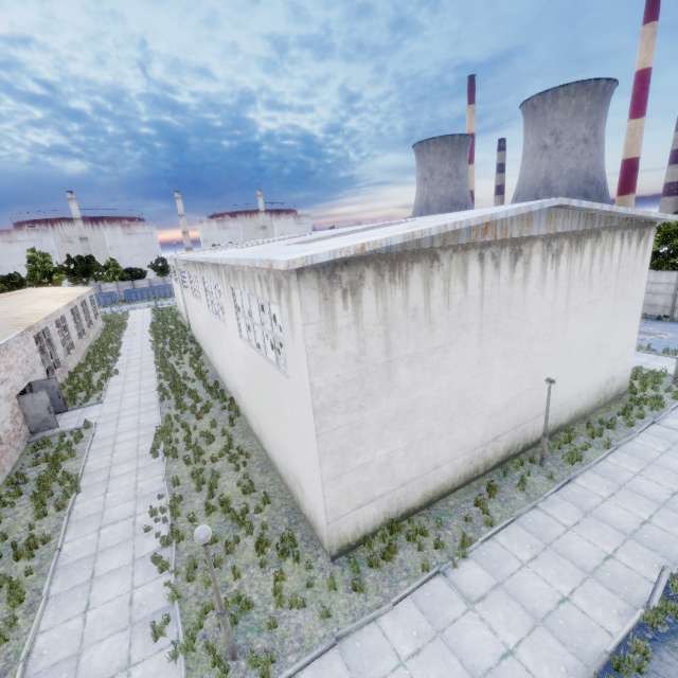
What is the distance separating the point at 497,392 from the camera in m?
11.3

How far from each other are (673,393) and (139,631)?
21.9 metres

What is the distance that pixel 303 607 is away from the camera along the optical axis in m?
8.16

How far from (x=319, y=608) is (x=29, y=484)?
13271mm

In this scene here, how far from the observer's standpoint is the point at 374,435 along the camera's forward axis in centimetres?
905

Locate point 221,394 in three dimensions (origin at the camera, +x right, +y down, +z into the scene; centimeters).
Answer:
(-697, 331, 2017)

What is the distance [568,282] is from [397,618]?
11.6 meters

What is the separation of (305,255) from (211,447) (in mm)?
11942

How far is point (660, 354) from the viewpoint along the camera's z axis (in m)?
20.5

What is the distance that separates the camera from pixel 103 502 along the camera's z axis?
484 inches

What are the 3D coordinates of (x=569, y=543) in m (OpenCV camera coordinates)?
(6.24, 5.55, 9.18)

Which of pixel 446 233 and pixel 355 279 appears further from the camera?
pixel 446 233

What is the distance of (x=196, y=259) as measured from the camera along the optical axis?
17344mm

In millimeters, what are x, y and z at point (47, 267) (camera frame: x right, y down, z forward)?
(-55746, -13658, 64750)

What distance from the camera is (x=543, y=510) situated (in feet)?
33.6

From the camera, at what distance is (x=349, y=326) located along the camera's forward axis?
26.0 feet

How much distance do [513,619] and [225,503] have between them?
27.8ft

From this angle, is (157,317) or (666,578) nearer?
(666,578)

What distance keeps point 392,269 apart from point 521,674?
8.68 metres

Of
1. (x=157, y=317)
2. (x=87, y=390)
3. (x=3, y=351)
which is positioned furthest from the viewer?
(x=157, y=317)

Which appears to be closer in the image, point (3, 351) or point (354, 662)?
point (354, 662)

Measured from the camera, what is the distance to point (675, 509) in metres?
9.96

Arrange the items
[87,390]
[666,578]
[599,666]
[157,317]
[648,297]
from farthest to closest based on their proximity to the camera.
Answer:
[157,317]
[648,297]
[87,390]
[666,578]
[599,666]
